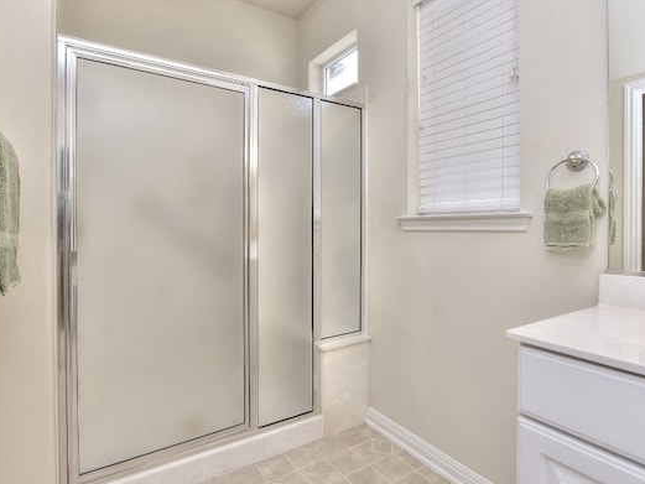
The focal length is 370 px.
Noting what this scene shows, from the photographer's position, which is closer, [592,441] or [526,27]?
[592,441]

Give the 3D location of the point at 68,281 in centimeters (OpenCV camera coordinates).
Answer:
(-99, 15, 142)

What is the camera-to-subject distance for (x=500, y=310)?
150 cm

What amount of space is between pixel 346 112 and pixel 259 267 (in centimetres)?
103

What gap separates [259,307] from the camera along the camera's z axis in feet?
6.11

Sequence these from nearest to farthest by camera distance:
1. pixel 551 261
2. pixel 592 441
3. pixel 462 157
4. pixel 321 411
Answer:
pixel 592 441 < pixel 551 261 < pixel 462 157 < pixel 321 411

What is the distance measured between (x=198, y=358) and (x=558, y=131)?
1748mm

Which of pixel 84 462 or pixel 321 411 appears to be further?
pixel 321 411

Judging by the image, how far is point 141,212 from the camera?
155 cm

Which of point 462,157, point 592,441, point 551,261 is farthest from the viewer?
point 462,157

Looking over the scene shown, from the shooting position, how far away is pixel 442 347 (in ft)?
5.70

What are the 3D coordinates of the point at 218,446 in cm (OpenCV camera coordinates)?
(-50, 98, 175)

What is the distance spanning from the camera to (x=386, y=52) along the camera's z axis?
6.61ft

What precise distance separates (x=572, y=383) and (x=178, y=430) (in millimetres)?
1582

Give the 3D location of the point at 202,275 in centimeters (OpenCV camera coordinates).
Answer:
(-56, 16, 171)

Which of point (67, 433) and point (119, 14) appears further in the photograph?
point (119, 14)

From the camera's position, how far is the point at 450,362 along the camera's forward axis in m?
1.71

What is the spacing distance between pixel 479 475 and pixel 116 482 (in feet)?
5.03

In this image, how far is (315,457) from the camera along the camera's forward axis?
1.86 metres

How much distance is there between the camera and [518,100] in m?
1.46

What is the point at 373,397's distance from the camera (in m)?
2.16

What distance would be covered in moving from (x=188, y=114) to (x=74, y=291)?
881 mm

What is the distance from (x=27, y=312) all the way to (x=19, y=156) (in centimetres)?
54
